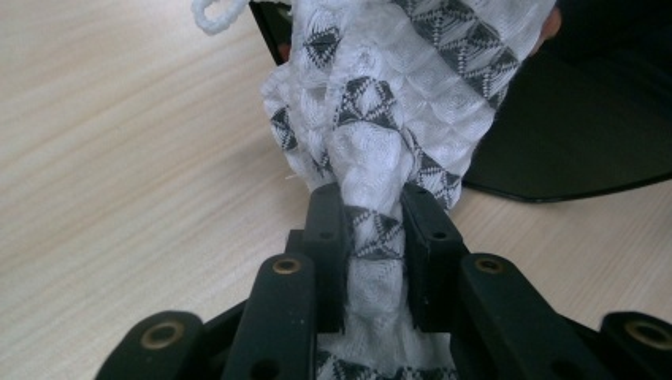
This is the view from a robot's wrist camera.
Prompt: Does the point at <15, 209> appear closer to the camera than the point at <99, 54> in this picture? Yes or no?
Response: yes

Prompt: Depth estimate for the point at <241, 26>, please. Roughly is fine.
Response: 195 millimetres

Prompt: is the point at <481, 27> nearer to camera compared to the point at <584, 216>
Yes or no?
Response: yes

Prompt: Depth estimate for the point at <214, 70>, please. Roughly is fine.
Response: 180 millimetres

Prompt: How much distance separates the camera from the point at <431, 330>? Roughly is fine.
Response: 81 millimetres

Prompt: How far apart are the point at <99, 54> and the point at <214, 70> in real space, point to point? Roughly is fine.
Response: 58 millimetres

